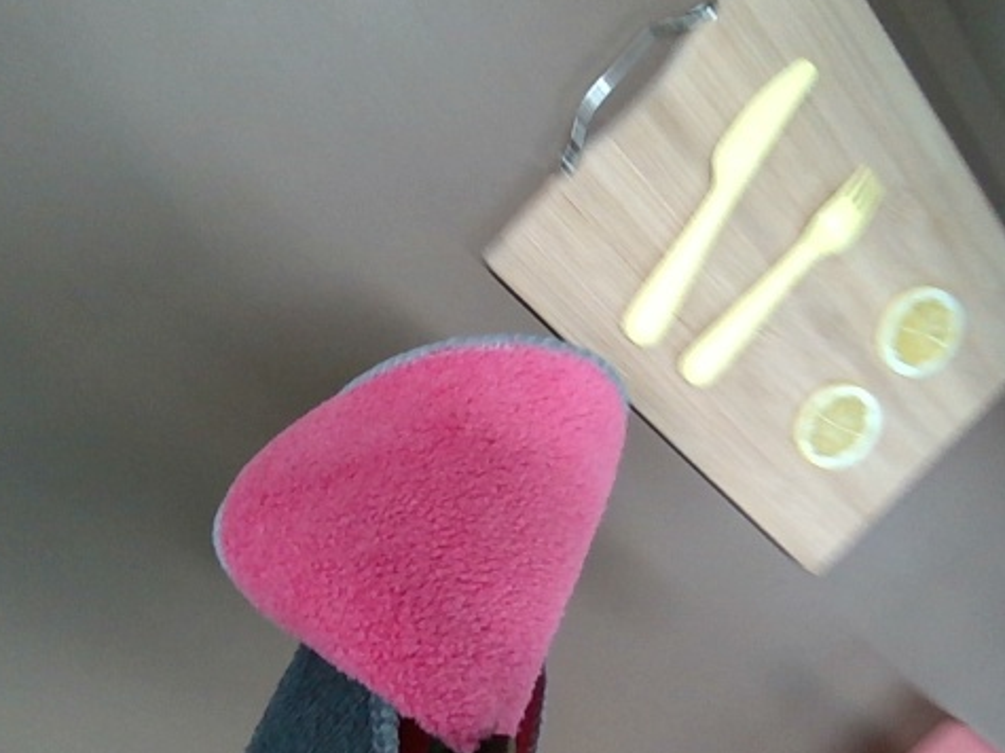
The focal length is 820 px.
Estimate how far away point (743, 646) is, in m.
0.610
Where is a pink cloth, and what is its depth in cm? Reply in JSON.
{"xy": [413, 527], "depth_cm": 16.5}
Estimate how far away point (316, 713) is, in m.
0.186
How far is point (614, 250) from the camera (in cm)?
45.7
